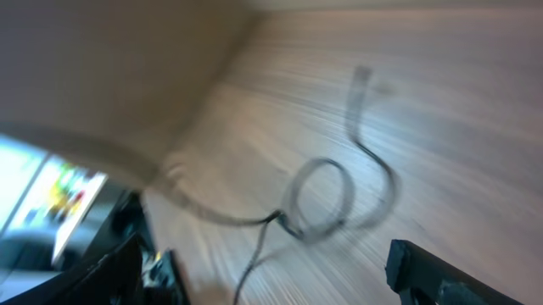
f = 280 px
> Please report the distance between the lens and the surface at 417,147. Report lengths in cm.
38.5 centimetres.
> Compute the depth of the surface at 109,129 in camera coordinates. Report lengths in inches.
35.0 inches.
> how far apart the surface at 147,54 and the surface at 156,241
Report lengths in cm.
57.7 centimetres.
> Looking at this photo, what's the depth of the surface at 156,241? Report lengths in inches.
31.7 inches.
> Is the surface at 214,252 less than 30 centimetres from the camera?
No.
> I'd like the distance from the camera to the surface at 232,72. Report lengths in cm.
90.0 centimetres.
